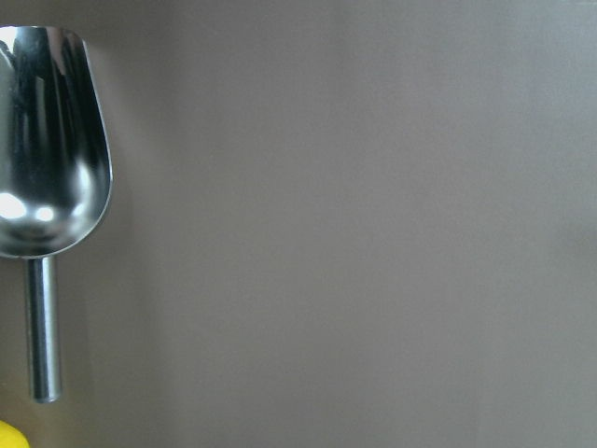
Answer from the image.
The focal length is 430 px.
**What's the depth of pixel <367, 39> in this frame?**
about 31.5 centimetres

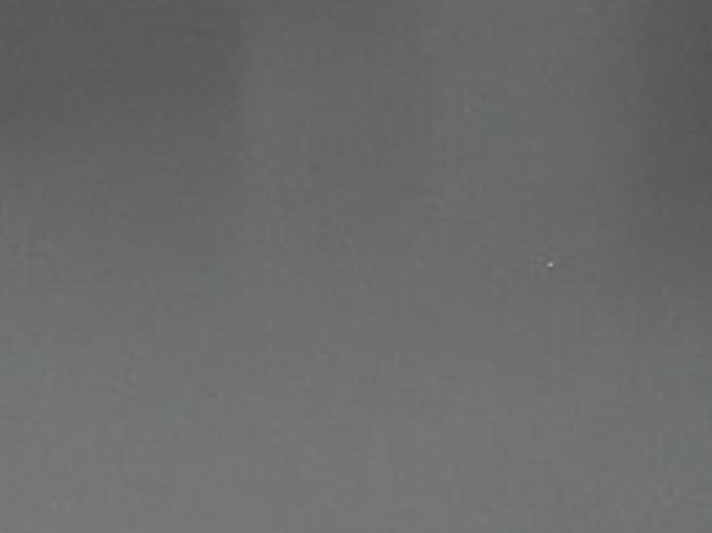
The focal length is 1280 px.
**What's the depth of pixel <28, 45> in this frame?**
about 36.4 centimetres

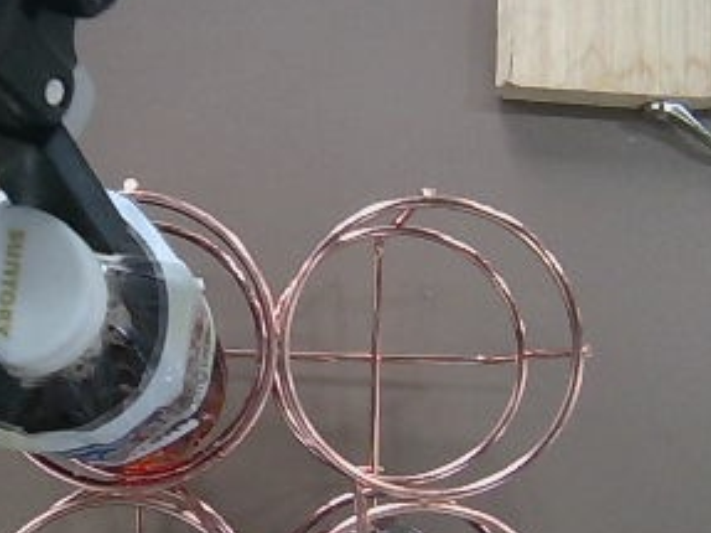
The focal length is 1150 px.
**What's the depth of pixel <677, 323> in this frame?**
about 49.4 centimetres

